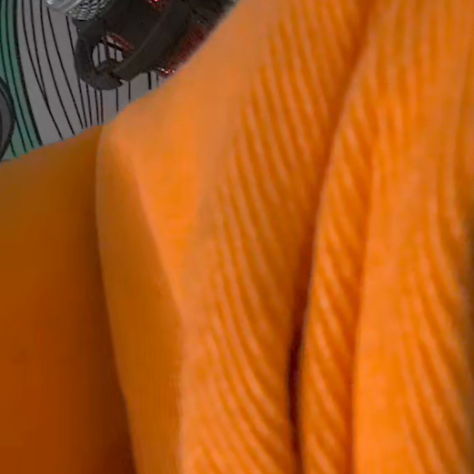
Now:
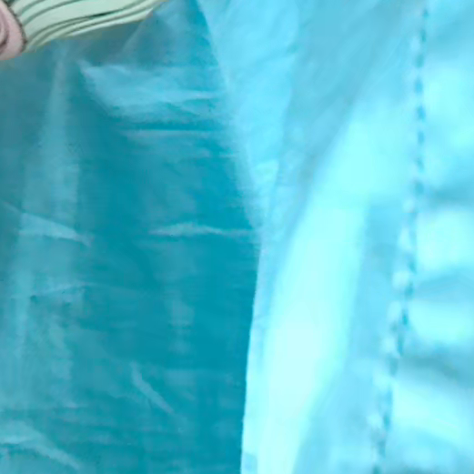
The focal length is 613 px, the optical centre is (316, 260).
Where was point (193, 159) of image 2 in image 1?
out of view
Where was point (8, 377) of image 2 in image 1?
out of view
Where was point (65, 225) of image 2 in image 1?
out of view
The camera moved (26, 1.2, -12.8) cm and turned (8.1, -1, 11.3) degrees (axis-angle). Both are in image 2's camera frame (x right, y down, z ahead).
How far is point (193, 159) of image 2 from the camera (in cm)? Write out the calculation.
Match in image 1: out of view, so can't triangulate
Estimated depth ≈ 20.3 cm
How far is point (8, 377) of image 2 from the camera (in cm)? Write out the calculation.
Match in image 1: out of view, so can't triangulate
Estimated depth ≈ 16.8 cm
